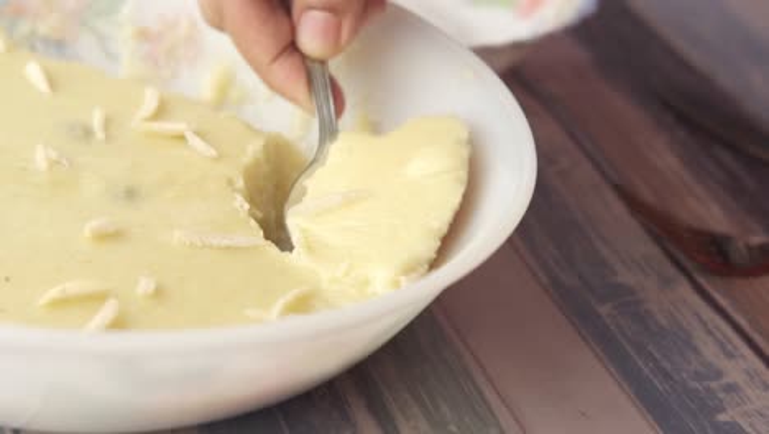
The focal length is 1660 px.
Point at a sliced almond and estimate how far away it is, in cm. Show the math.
Location: (216, 240)
Edges: (174, 237), (265, 242)
Size in pixels = √((265 − 174)² + (242 − 237)²) = 91 px
True size ≈ 2.6 cm
Depth = focal length × true size ÷ size in pixels = 1660 × 2.6 ÷ 91 = 47.4 cm
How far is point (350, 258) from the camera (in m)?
0.482
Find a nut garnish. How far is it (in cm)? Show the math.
Location: (73, 291)
Edges: (38, 300), (105, 286)
Size in pixels = √((105 − 38)² + (300 − 286)²) = 68 px
True size ≈ 1.9 cm
Depth = focal length × true size ÷ size in pixels = 1660 × 1.9 ÷ 68 = 46.4 cm
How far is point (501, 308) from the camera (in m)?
0.525
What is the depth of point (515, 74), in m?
0.660
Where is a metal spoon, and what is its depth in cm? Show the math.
Location: (322, 140)
Edges: (286, 250), (327, 64)
Size in pixels = √((327 − 286)² + (250 − 64)²) = 190 px
True size ≈ 6.3 cm
Depth = focal length × true size ÷ size in pixels = 1660 × 6.3 ÷ 190 = 55.0 cm
